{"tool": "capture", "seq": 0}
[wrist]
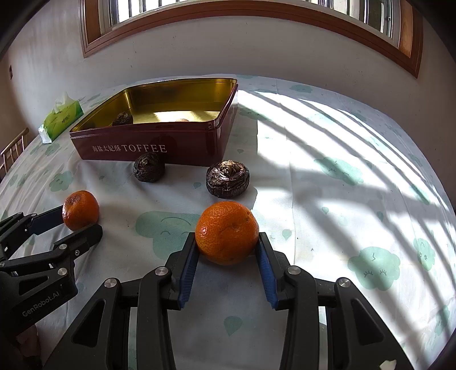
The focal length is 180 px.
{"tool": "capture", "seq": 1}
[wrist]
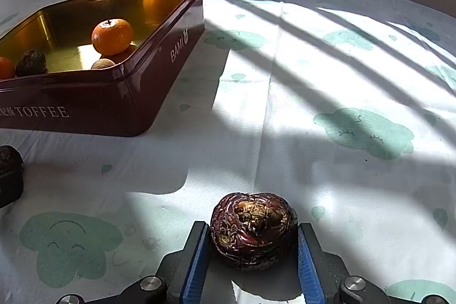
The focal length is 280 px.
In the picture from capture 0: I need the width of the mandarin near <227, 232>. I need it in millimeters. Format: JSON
{"value_mm": 39}
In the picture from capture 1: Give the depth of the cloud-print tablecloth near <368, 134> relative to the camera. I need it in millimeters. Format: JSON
{"value_mm": 172}
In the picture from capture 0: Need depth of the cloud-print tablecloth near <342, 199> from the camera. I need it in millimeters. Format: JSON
{"value_mm": 150}
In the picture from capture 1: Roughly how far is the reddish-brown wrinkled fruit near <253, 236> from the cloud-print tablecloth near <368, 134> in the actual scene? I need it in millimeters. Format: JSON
{"value_mm": 111}
